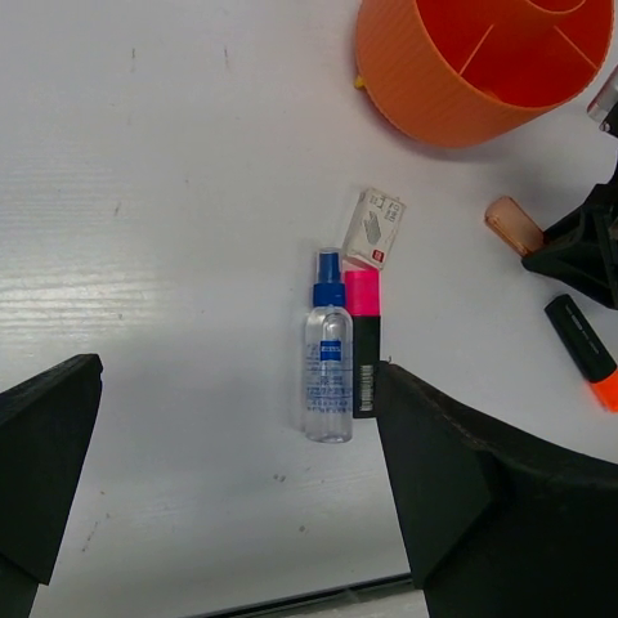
Question: After a 81 mm push forward along its pointing axis, is the end effector still shy of the blue cap?
Answer: Yes

Question: Based on this wrist cam shot, is the blue cap left of where the TCP is now?
Answer: No

Question: remaining end effector advance to the pink-black highlighter at pixel 362,282? Reply in plain English.
Answer: Roughly 161 mm.

Question: Tell me how far into the scene the orange-black highlighter at pixel 608,383 sits, measured from the camera. Reply in plain English.
Answer: 407 mm or so.

